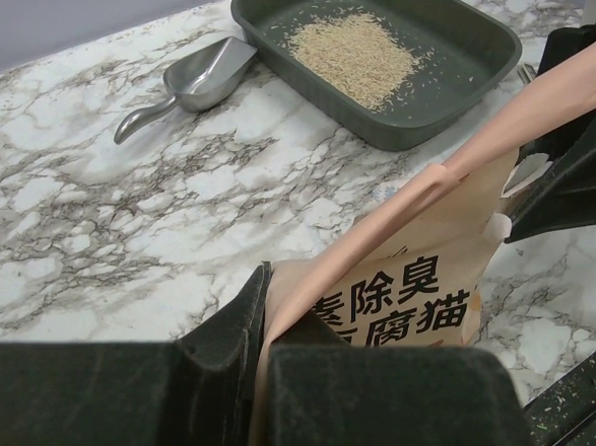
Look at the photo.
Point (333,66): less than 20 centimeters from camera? no
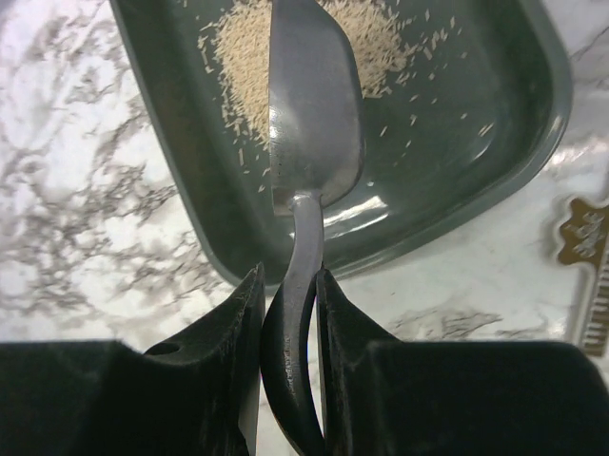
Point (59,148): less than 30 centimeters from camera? no
